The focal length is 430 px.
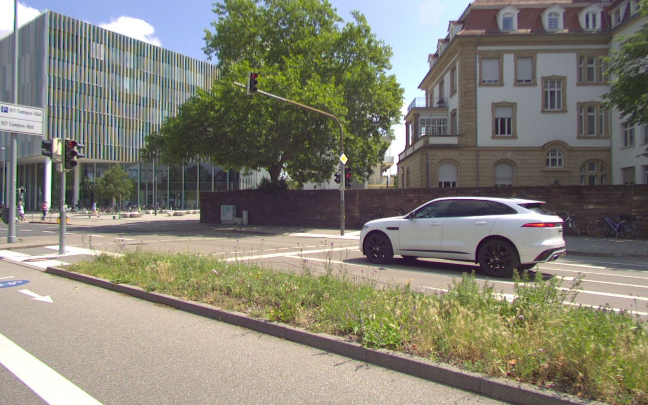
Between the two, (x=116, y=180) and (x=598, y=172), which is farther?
(x=116, y=180)

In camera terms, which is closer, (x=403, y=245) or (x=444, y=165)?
(x=403, y=245)

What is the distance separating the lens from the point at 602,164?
36.4 metres

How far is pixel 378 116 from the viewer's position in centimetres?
2932

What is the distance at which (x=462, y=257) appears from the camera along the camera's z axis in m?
9.47

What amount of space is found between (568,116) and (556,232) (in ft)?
107

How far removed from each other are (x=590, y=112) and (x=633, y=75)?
66.5 ft

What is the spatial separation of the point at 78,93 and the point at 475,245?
2699 inches

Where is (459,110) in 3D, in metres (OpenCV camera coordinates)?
(11.52, -7.60, 36.96)

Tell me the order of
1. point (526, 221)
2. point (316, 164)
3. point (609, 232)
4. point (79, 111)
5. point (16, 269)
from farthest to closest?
point (79, 111) → point (316, 164) → point (609, 232) → point (16, 269) → point (526, 221)

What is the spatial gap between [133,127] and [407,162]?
158 feet

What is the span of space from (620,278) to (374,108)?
62.4 ft

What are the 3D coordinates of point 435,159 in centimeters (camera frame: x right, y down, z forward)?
(934, -350, 3646)

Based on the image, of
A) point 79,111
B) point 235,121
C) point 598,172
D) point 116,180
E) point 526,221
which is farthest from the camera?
point 79,111

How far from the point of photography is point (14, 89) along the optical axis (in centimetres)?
6524

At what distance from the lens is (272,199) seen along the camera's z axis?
2897 centimetres

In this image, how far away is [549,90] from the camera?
36546mm

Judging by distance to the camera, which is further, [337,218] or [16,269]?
[337,218]

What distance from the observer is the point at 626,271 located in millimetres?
10249

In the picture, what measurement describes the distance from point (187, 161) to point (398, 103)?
14.2 m

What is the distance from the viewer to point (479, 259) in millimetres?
9317

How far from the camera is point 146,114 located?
235ft

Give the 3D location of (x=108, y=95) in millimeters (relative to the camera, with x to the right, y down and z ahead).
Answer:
(-33952, -16239, 66291)
